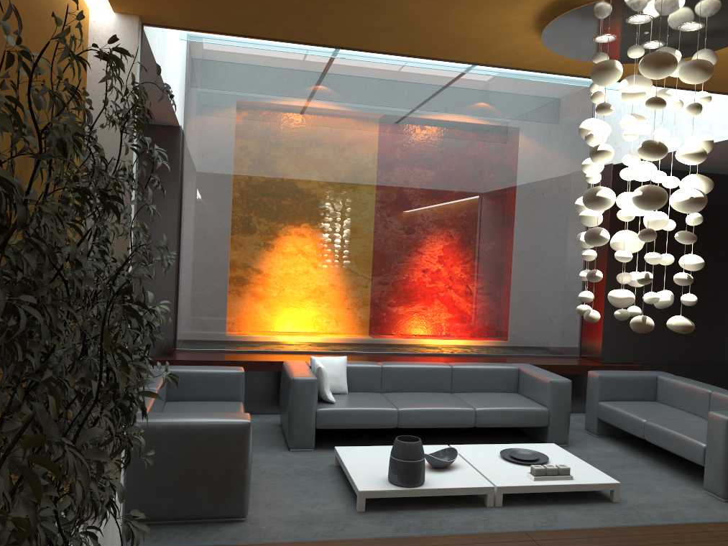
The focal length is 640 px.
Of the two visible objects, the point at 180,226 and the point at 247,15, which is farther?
the point at 180,226

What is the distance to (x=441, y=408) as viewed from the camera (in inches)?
233

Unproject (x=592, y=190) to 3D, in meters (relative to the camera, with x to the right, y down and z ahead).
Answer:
(1.08, -0.39, 3.01)

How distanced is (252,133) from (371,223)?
66.8 inches

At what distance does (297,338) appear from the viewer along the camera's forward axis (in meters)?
7.38

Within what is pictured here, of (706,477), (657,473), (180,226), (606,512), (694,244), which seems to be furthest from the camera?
(694,244)

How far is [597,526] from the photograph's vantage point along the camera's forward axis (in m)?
4.33

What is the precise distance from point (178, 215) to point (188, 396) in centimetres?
205

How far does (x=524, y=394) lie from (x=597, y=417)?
2.57 ft

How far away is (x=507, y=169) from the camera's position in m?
7.86

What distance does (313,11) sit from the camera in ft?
10.7

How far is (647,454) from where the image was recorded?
6.10m

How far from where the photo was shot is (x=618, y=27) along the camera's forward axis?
10.2 feet

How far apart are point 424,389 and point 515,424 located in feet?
3.28

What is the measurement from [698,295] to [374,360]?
4.20m

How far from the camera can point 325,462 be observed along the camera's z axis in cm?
539

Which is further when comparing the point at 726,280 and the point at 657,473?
the point at 726,280

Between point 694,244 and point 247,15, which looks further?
point 694,244

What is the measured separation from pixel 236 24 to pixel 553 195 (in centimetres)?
547

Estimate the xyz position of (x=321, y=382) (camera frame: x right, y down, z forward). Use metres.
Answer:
(-0.39, 1.00, 5.83)

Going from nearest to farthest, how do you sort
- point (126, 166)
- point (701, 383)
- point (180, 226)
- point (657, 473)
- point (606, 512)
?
point (126, 166)
point (606, 512)
point (657, 473)
point (701, 383)
point (180, 226)

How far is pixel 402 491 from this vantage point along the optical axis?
4439mm

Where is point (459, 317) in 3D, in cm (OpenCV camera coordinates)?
(117, 55, 780)
